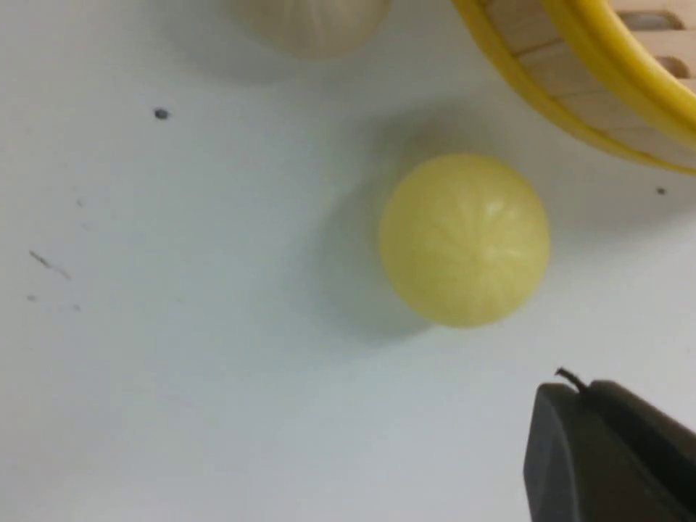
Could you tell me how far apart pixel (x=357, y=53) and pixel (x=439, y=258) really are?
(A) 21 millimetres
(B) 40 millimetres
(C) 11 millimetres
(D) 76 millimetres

(D) 76 millimetres

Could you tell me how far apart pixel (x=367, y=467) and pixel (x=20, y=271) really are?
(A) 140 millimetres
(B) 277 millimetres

(A) 140 millimetres

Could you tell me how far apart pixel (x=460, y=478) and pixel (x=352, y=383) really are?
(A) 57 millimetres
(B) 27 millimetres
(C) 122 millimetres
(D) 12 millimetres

(A) 57 millimetres

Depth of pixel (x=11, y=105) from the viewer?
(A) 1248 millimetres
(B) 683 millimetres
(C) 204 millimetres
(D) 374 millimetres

(C) 204 millimetres

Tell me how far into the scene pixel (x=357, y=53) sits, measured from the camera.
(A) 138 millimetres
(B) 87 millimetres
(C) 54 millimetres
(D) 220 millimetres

(D) 220 millimetres

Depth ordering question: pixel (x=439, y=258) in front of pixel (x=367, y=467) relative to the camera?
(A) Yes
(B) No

(A) Yes

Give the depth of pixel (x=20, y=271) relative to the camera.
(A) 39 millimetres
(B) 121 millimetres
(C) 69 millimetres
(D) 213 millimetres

(D) 213 millimetres

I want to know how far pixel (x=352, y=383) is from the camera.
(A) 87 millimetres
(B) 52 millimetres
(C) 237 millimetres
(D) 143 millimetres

(C) 237 millimetres

